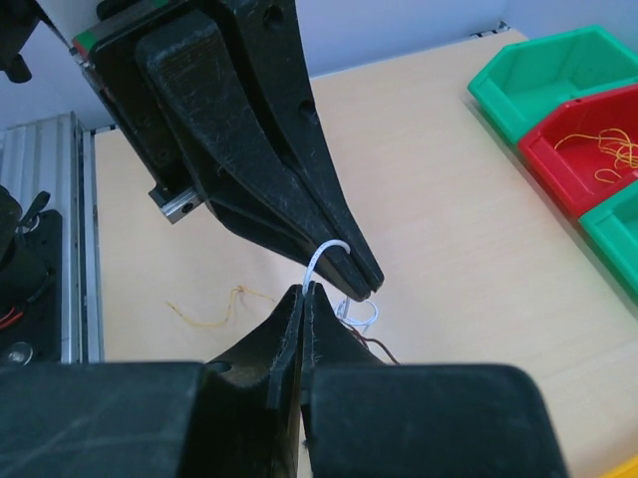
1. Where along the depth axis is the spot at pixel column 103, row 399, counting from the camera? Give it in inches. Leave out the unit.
1.3
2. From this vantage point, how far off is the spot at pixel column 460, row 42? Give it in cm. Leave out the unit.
65.2
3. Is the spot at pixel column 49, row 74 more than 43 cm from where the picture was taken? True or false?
true
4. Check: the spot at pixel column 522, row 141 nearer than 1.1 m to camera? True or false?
true
